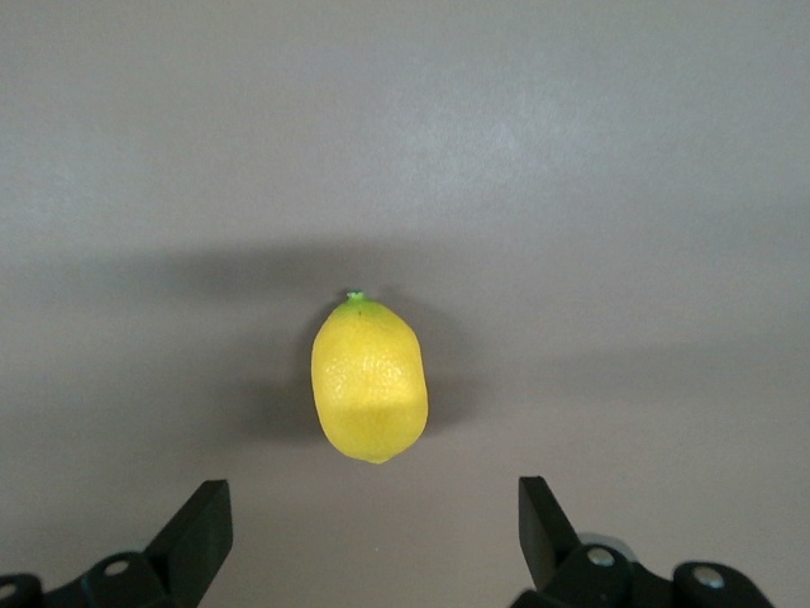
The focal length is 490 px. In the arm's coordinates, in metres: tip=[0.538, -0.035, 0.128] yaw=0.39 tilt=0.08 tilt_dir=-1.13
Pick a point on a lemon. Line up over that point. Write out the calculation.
Lemon: pixel (368, 379)
Going straight down, the gripper lands at: (383, 398)
Gap right in the image ~ -0.007 m
Gap up in the image ~ 0.009 m
Image right, in the arm's axes = (cos(yaw), sin(yaw)) = (cos(0.39), sin(0.39)) = (0.925, 0.380)
Image up, in the arm's axes = (-sin(yaw), cos(yaw)) = (-0.380, 0.925)
Move = gap right * image right + gap up * image up = -0.007 * (0.925, 0.380) + 0.009 * (-0.380, 0.925) = (-0.010, 0.006) m
Target = tip + move = (0.538, -0.035) + (-0.010, 0.006) = (0.528, -0.029) m
Distance to move = sqrt((-0.010)**2 + 0.006**2) = 0.012 m
Lined up to begin with (within 0.02 m)? 0.012 < 0.02, so yes
